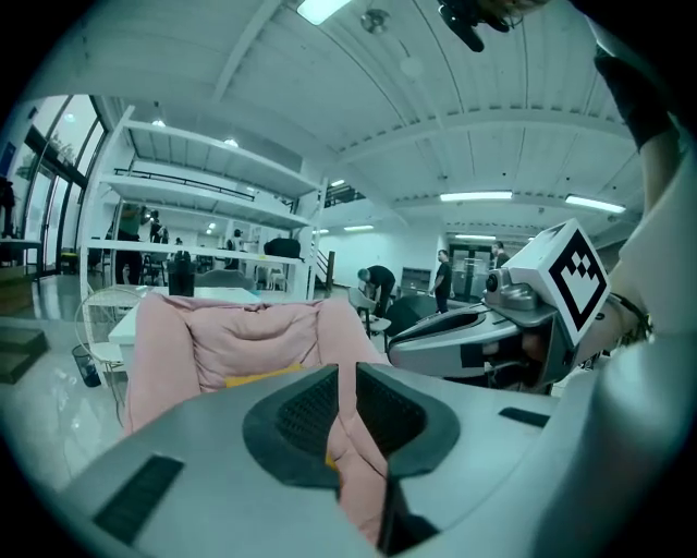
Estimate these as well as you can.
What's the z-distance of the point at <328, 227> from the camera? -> 542 cm
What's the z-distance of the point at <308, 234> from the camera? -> 190 cm
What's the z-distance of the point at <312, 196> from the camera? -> 191 cm
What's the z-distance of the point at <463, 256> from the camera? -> 526 cm
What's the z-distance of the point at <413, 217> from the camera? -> 460 cm
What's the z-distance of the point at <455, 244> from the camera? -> 537 cm
